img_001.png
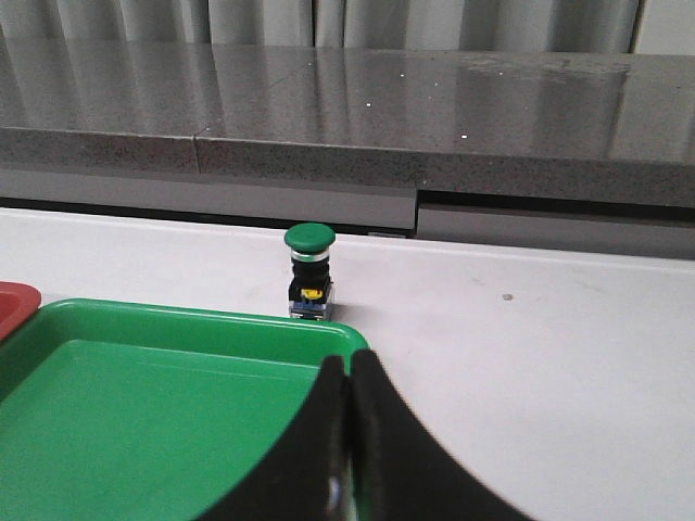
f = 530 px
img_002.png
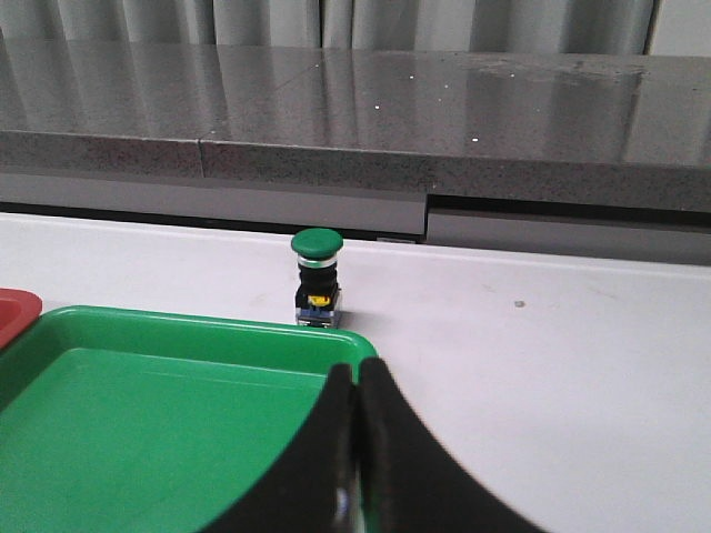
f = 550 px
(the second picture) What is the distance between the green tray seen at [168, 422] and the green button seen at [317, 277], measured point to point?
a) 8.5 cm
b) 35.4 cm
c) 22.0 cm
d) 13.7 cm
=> d
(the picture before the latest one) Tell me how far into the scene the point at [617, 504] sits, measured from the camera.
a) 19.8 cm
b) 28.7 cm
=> b
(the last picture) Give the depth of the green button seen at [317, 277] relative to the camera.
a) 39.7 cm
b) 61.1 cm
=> a
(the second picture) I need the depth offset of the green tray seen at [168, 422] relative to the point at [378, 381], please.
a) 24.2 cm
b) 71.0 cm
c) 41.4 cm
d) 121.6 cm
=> a
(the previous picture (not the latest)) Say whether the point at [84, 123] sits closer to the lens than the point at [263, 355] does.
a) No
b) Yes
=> a
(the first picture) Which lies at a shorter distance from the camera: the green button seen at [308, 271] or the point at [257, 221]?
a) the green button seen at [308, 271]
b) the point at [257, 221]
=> a
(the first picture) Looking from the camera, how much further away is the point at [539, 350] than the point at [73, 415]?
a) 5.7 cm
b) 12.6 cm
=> a
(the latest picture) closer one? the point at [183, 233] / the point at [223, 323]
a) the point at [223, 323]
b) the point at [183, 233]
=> a
